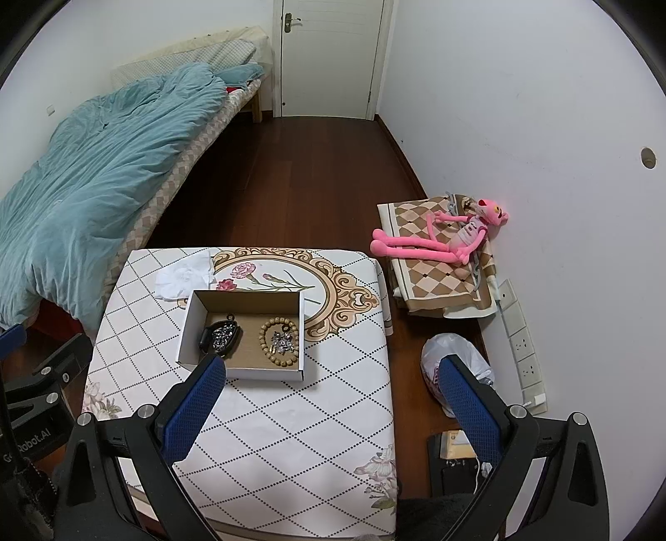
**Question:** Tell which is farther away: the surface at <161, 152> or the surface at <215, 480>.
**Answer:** The surface at <161, 152>

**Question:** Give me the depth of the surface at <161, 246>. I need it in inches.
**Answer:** About 41.4 inches

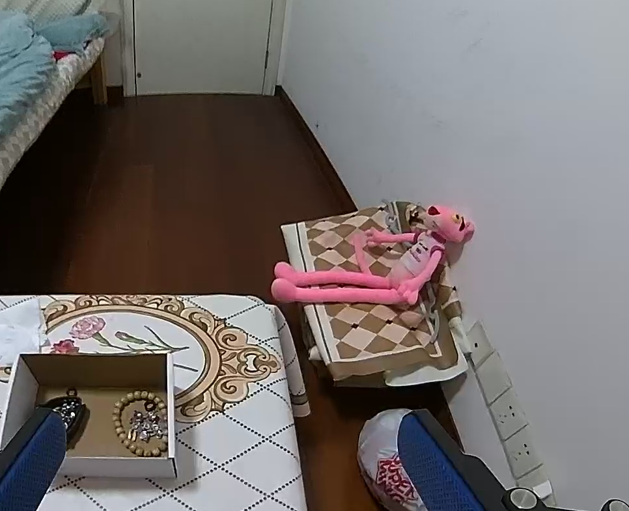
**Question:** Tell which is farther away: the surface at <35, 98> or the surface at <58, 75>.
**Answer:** The surface at <58, 75>

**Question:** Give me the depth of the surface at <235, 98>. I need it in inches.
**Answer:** About 91.3 inches

